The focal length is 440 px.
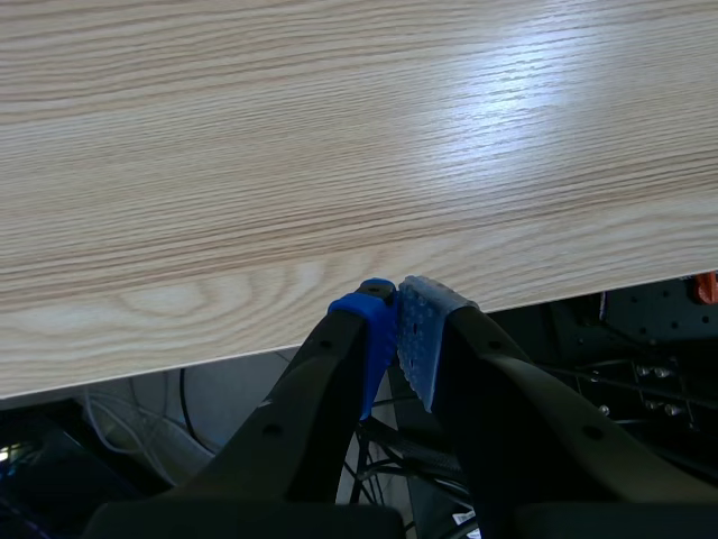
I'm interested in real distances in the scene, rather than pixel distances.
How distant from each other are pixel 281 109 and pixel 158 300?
101 mm

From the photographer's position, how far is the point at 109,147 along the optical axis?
0.198 metres

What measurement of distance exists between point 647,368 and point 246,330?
0.358 m

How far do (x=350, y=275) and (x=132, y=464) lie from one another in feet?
2.725

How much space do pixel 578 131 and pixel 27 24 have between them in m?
0.262

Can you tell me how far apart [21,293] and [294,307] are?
0.386 feet

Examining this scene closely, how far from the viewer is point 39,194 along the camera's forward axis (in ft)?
0.638

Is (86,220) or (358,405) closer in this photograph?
(358,405)

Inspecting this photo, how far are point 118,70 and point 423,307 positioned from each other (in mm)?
191

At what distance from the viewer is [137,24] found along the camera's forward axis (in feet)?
0.680

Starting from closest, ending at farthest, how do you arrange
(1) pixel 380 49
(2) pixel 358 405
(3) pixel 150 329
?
1. (2) pixel 358 405
2. (3) pixel 150 329
3. (1) pixel 380 49

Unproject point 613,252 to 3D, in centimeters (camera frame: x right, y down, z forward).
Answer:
(11.0, -1.2, 19.2)

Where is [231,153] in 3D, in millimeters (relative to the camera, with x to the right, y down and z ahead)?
(-59, -57, 198)

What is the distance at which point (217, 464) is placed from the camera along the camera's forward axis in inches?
2.38

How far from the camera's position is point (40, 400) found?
84.4 cm

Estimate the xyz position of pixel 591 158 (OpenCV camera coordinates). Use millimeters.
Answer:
(104, -55, 199)

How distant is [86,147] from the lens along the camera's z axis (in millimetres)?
198

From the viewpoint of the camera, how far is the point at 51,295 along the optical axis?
0.188 metres

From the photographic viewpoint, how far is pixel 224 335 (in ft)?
0.610

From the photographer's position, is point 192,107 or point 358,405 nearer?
point 358,405

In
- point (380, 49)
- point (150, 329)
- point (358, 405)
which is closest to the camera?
point (358, 405)

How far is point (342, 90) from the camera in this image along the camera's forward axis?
0.203 meters

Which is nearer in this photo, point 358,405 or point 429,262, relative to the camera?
point 358,405
